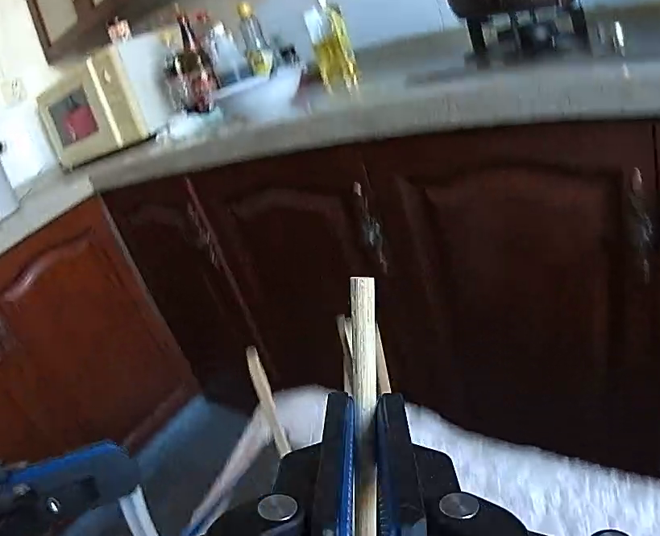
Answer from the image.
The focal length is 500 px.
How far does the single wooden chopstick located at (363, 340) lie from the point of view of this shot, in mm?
117 mm
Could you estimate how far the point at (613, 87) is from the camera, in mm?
438 mm
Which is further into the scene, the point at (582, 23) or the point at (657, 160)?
the point at (582, 23)
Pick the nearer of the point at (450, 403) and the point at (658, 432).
the point at (658, 432)
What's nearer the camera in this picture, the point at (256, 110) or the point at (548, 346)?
the point at (548, 346)
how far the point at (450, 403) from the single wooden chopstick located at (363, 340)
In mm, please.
817 mm
